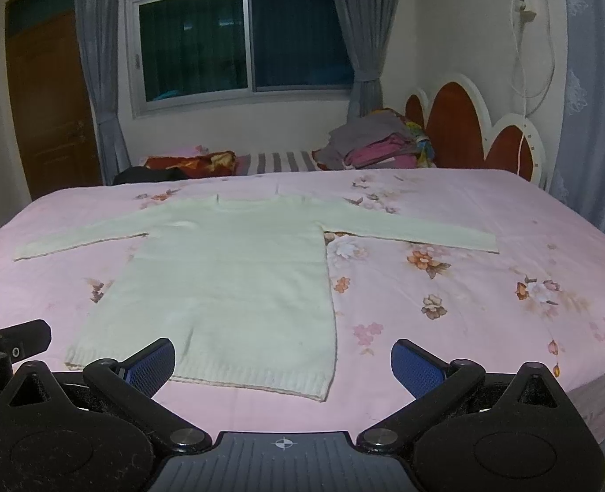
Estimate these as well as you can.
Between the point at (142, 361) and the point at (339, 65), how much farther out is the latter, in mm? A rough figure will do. 2045
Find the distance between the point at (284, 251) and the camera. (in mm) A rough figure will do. 589
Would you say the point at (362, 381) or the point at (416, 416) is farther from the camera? point at (362, 381)
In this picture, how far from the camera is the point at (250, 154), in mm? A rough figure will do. 2293
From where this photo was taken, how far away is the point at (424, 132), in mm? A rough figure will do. 1923
